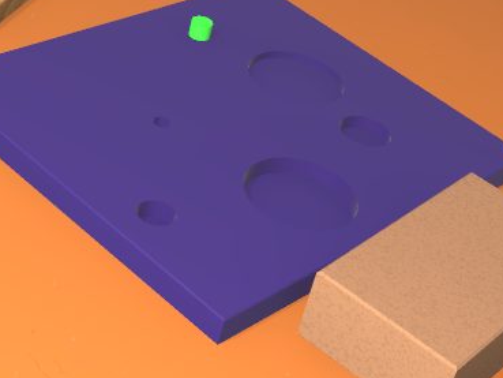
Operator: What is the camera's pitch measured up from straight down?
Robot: 55 degrees
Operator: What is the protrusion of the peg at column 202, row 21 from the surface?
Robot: 6mm
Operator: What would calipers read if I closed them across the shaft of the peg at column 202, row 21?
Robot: 8mm
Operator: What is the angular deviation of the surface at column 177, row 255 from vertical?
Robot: 90 degrees
